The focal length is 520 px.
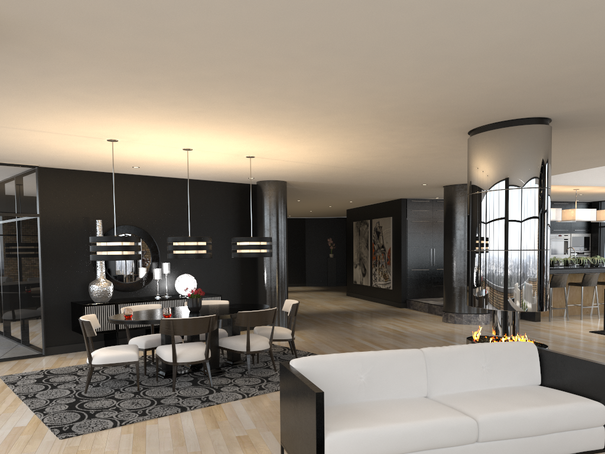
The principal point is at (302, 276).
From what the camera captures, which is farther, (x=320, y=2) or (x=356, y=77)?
(x=356, y=77)

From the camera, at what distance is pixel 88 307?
739 cm

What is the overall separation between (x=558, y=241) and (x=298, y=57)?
13.1 meters

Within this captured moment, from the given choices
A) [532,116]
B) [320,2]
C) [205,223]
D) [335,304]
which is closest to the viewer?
[320,2]

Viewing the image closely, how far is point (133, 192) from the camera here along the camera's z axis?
27.3 ft

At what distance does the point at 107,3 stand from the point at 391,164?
18.3ft

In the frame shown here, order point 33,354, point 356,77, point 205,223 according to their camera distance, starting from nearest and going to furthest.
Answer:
point 356,77
point 33,354
point 205,223

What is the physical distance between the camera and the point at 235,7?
2.61 metres

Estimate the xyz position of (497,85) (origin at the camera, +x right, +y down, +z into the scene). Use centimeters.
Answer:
(147, -144, 393)

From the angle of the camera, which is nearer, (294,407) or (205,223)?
(294,407)

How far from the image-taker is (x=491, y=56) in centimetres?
333

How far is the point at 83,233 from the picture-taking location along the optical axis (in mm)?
7876

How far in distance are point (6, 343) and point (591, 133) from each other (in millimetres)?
7848

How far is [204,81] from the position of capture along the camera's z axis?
3.76 meters

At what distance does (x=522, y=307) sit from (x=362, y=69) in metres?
2.84

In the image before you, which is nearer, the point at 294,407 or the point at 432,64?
the point at 294,407

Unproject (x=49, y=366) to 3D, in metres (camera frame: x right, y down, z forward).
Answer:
(-3.34, 1.19, 6.89)

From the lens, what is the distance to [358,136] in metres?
5.70

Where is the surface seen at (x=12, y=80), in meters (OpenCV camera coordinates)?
(-2.06, -1.39, 3.70)

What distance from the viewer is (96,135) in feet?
18.0

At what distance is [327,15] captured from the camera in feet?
8.92

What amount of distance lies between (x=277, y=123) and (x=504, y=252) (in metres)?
2.54

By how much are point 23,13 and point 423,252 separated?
11.4 metres
